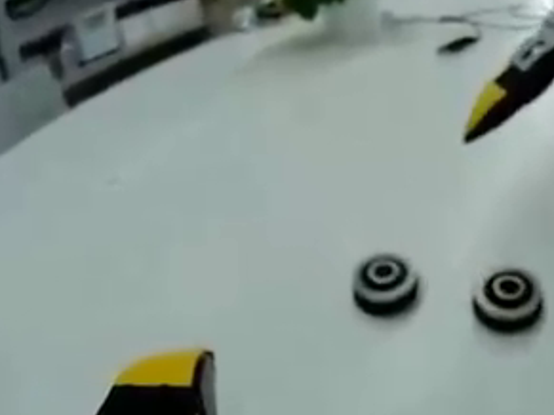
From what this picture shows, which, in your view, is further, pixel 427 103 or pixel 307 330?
pixel 427 103

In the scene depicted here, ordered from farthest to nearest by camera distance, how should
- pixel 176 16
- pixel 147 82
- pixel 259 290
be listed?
pixel 176 16
pixel 147 82
pixel 259 290

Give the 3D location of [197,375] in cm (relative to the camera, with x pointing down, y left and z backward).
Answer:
(4.2, 2.3, -9.5)

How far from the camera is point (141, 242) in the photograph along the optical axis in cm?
38.9

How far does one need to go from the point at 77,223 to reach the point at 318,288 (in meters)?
0.33

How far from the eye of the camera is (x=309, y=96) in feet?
1.96

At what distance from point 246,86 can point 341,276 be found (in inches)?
20.49

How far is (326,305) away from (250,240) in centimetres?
10.4

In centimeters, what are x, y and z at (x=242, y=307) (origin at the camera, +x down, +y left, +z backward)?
(7.1, 2.7, -28.8)

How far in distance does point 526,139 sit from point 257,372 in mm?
342

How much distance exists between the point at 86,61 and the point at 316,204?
223.3 cm

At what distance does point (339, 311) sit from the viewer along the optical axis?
0.26 meters

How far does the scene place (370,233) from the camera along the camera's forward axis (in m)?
0.31

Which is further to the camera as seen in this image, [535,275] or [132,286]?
[132,286]

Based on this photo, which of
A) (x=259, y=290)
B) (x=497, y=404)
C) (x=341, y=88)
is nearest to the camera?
(x=497, y=404)

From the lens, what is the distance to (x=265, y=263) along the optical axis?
1.047 ft

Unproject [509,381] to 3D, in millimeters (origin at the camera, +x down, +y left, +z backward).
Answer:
(100, -118, -180)

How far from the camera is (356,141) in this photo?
1.453 feet

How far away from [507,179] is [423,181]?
0.08m

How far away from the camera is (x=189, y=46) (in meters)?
2.60

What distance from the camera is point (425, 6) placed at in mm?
1057

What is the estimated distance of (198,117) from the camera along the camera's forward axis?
2.110ft

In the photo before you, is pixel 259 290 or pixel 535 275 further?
pixel 259 290
